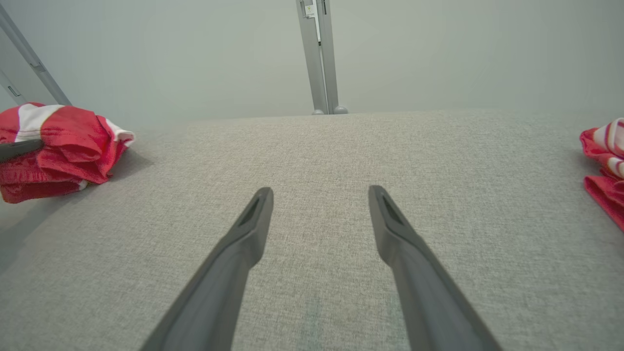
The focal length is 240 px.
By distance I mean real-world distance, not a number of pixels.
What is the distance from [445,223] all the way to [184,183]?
0.841 feet

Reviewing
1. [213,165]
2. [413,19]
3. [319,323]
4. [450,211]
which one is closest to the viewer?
[319,323]

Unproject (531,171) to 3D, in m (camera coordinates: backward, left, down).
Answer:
(-0.202, -0.190, -0.002)

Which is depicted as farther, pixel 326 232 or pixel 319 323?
pixel 326 232

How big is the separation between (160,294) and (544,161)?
33.4 centimetres

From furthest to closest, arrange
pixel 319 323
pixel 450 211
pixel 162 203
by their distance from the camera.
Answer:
1. pixel 162 203
2. pixel 450 211
3. pixel 319 323

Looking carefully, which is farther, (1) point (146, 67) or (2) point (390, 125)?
(1) point (146, 67)

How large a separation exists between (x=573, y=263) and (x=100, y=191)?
440mm

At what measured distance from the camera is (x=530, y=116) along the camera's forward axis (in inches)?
11.01

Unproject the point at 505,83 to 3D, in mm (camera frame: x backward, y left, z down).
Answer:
(-548, -455, -214)

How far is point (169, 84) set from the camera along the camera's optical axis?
2.445ft

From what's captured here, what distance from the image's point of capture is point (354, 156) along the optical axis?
10.03 inches

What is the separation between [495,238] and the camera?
0.159m

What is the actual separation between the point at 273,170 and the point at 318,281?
0.132 m

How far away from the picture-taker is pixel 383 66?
593mm

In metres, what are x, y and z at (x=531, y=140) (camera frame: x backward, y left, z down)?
(-0.238, -0.225, -0.035)

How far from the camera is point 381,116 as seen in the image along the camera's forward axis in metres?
0.350

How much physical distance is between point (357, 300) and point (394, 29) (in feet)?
1.930

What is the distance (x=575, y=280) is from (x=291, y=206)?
191mm

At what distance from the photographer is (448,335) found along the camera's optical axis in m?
0.054

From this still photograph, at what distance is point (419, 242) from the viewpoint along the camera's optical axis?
0.077 meters

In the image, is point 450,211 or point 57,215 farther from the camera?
point 57,215

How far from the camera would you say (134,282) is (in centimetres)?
17.7
